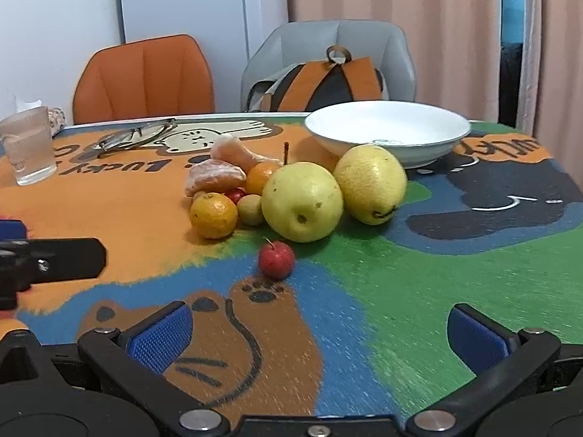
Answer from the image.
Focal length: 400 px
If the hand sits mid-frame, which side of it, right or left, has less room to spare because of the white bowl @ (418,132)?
Right.
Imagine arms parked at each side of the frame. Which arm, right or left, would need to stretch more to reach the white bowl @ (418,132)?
Left.
